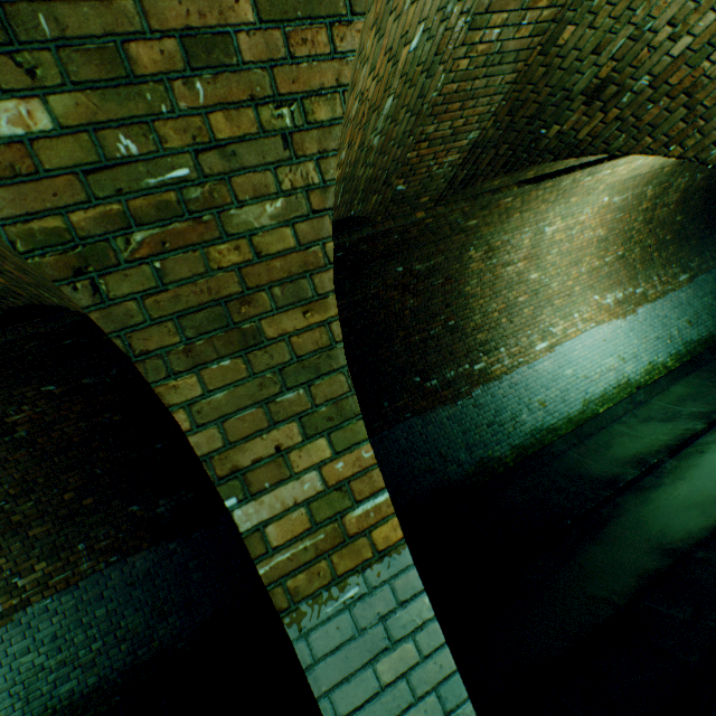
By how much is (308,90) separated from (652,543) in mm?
5702

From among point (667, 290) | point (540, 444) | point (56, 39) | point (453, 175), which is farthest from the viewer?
point (667, 290)

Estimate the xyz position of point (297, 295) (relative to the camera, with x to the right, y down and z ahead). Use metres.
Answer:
(-0.22, -0.22, 1.29)

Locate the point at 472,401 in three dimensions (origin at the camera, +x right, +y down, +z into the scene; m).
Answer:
(2.25, 0.85, 7.03)

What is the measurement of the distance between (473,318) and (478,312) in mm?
152

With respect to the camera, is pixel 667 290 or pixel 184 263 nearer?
pixel 184 263

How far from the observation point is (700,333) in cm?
888

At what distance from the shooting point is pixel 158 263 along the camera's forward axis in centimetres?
113

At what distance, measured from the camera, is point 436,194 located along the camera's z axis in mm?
4375

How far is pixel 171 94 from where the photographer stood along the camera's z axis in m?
1.05

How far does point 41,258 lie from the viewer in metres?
1.02

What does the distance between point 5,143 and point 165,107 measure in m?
0.42

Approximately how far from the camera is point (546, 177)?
522 cm

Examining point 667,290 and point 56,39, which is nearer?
point 56,39

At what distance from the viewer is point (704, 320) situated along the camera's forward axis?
355 inches

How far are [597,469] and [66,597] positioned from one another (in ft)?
27.8

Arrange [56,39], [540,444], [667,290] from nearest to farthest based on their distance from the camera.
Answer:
[56,39] < [540,444] < [667,290]

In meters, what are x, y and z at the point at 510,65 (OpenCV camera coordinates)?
(1.23, -2.36, 2.89)

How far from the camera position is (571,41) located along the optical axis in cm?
284

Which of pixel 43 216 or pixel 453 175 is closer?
pixel 43 216

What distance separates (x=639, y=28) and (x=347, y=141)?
2677 mm

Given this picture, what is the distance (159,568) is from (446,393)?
5482mm

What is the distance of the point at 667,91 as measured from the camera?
311 cm
